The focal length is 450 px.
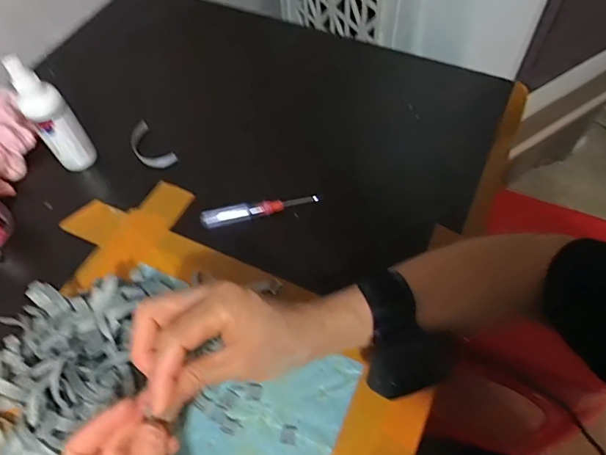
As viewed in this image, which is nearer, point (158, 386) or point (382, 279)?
point (158, 386)

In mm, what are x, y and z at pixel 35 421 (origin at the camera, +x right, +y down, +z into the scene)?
(-204, 148, 346)

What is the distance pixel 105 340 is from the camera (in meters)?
0.368

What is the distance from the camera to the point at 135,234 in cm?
44.8

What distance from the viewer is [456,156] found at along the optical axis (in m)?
0.511

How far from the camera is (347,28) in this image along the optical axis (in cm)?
82.1

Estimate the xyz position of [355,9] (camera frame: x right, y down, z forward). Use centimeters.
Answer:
(8.9, -37.2, 77.0)

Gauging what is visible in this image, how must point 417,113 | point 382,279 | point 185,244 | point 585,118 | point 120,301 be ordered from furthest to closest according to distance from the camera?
point 585,118 > point 417,113 > point 185,244 > point 120,301 > point 382,279

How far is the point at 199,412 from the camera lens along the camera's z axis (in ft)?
1.181

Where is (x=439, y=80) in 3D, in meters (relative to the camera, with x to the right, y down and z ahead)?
(0.168, -0.181, 0.557)

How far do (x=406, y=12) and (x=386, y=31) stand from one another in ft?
0.156

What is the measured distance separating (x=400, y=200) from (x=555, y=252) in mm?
283

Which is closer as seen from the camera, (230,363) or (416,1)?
(230,363)

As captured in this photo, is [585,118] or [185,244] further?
[585,118]

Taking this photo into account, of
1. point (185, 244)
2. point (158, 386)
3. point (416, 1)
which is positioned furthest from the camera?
point (416, 1)

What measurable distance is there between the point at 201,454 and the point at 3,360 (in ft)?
0.628

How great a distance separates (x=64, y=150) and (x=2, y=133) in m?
0.070

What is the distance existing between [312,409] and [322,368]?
0.034 meters

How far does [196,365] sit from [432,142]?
1.212 feet

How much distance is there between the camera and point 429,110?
20.16 inches

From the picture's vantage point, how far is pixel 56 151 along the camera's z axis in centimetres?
47.6

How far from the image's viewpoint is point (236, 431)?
35.4 centimetres

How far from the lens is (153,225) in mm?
454
